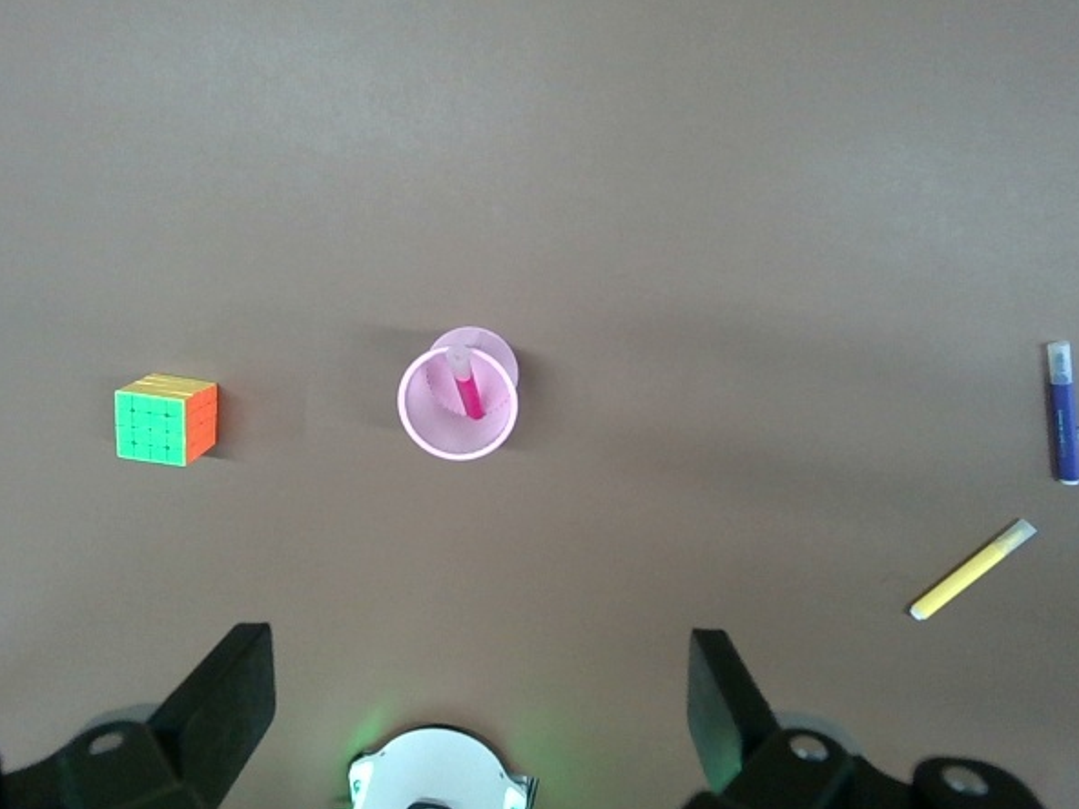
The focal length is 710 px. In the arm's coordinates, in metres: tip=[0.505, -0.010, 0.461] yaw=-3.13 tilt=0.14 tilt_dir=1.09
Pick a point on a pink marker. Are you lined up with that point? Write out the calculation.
Pink marker: pixel (458, 356)
Where the gripper would land: (549, 364)
Gap right in the picture: about -0.062 m
Gap up in the picture: about 0.024 m
Picture right, in the arm's axes = (cos(yaw), sin(yaw)) = (cos(-3.13), sin(-3.13)) = (-1.000, -0.012)
Picture up, in the arm's axes = (-sin(yaw), cos(yaw)) = (0.012, -1.000)
Move = gap right * picture right + gap up * picture up = -0.062 * (-1.000, -0.012) + 0.024 * (0.012, -1.000) = (0.062, -0.023) m
Target = tip + move = (0.505, -0.010) + (0.062, -0.023) = (0.567, -0.033) m
Length of the move = sqrt(0.062^2 + (-0.023)^2) = 0.066 m
Lined up (within 0.02 m)? 0.066 >= 0.02, so no
